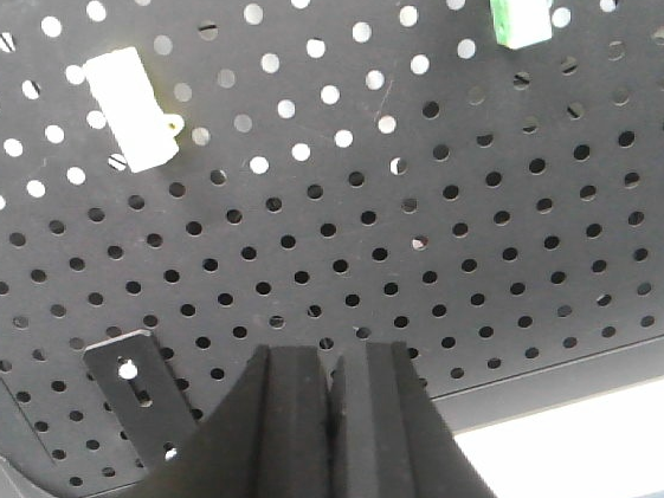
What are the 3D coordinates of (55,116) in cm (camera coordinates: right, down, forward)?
(-9.3, -4.5, 19.6)

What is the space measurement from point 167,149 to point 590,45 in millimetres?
143

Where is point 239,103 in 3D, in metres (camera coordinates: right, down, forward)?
(-0.031, -0.049, 0.196)

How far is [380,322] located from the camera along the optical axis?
9.12 inches

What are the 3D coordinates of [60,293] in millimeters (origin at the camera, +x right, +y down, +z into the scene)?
(-103, 17, 223)

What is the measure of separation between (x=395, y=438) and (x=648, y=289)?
0.190 meters

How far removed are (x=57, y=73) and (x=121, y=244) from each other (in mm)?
62

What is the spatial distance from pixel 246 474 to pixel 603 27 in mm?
183

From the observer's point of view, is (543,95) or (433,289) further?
(433,289)

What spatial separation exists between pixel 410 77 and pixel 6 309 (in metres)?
0.174

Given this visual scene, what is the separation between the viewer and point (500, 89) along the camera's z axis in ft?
0.645

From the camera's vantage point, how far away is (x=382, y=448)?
7.9 cm

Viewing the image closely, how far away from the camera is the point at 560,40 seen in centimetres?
19.1

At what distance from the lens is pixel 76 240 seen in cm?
21.5

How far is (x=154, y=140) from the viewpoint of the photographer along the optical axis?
0.189m

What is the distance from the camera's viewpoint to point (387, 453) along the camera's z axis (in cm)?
7.8

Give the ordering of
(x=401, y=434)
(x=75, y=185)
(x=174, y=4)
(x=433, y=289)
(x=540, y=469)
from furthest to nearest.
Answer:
1. (x=540, y=469)
2. (x=433, y=289)
3. (x=75, y=185)
4. (x=174, y=4)
5. (x=401, y=434)

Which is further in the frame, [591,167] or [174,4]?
[591,167]

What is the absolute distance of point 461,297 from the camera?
228 mm

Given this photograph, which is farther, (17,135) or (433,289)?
(433,289)

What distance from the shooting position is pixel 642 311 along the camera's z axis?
233 millimetres

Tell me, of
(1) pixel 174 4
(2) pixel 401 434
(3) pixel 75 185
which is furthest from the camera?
(3) pixel 75 185

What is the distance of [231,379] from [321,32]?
14.0 cm
